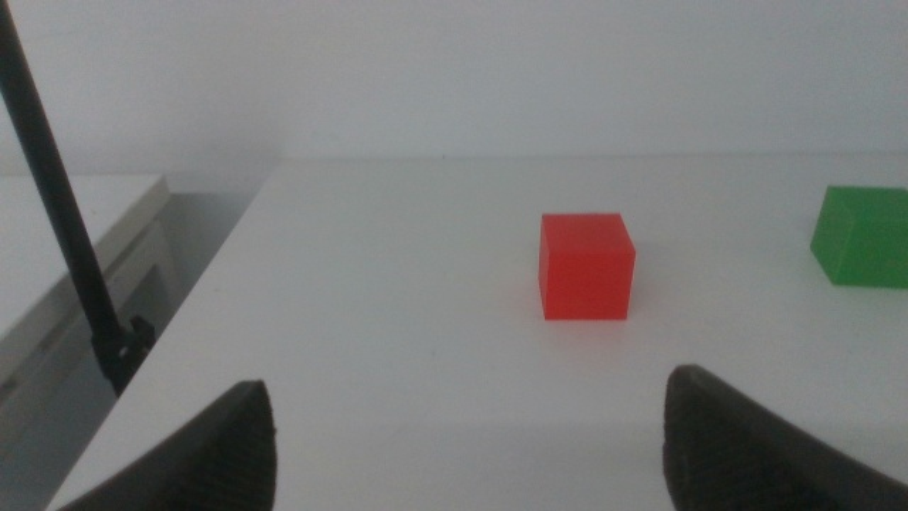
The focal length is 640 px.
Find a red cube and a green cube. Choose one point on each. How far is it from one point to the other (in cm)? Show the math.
Red cube: at (588, 254), depth ≈ 38.2 cm
Green cube: at (859, 246), depth ≈ 41.6 cm
Gap across the image ≈ 18.2 cm
Depth gap = 41.6 - 38.2 = 3.4 cm
Straight-line distance = √(gap across the image² + depth gap²) = √(18.2² + 3.4²) = 18.5 cm
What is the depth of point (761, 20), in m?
0.580
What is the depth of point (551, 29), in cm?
58.8
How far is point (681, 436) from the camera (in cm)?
11.0
